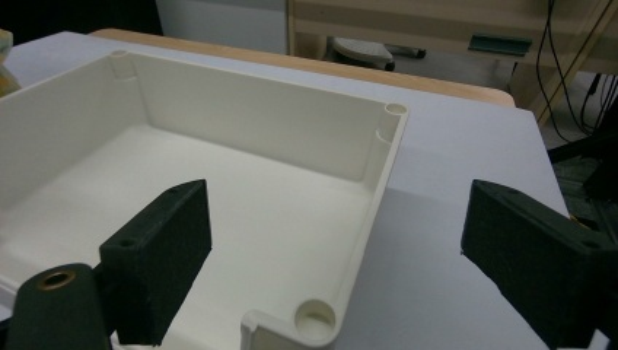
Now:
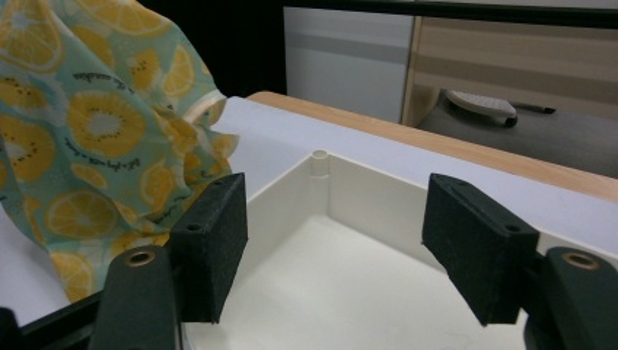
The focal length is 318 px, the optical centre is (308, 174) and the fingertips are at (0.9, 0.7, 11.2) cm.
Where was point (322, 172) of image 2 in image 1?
[128, 74]
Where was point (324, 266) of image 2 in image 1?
[137, 166]
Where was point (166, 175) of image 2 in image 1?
out of view
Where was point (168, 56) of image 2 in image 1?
out of view
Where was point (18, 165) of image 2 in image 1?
out of view
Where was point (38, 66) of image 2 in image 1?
out of view
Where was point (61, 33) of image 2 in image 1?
out of view
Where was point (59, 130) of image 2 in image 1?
out of view
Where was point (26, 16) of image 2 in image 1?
out of view
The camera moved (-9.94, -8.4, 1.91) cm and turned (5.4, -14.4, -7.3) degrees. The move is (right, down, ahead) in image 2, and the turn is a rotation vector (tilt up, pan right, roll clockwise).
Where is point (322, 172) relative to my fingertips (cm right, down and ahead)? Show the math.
In image 1: (128, 74)
Lens distortion: small
Without the rotation = (128, 74) rotated by (-5.4, 14.4, 7.3) degrees = (235, 99)
Shift in x = 235 − 322 = -87 px
Pixels from centre = 235 − 308 = -73 px
Depth = (focal length × move right − pixels from centre × move ahead) / shift = (318 × (-9.94) − (-73) × 1.91) / (-87) = (-3160.92 − (-139.43)) / (-87) = -3021.49 / (-87) = 34.7 cm
Right of the camera = (x − centre x) × depth / focal length = (322 − 308) × 34.7 / 318 = 1.5 cm
Down from the camera = (y − centre y) × depth / focal length = (172 − 174) × 34.7 / 318 = -0.2 cm
From the fingertips = (right, down, depth) − fingertips = (1.5, -0.2, 34.7) − (0.9, 0.7, 11.2) = (0.6, -0.9, 23.5) cm
Between the fingers? no
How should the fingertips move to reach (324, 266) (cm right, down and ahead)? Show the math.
In image 1: (137, 166)
Lens distortion: small
Without the rotation = (137, 166) rotated by (-5.4, 14.4, 7.3) degrees = (230, 181)
Shift in x = 230 − 324 = -94 px
Pixels from centre = 230 − 308 = -78 px
Depth = (focal length × move right − pixels from centre × move ahead) / shift = (318 × (-9.94) − (-78) × 1.91) / (-94) = (-3160.92 − (-148.98)) / (-94) = -3011.94 / (-94) = 32.0 cm
Right of the camera = (x − centre x) × depth / focal length = (324 − 308) × 32.0 / 318 = 1.6 cm
Down from the camera = (y − centre y) × depth / focal length = (266 − 174) × 32.0 / 318 = 9.3 cm
From the fingertips = (right, down, depth) − fingertips = (1.6, 9.3, 32.0) − (0.9, 0.7, 11.2) = (0.7, 8.6, 20.8) cm
Between the fingers? no
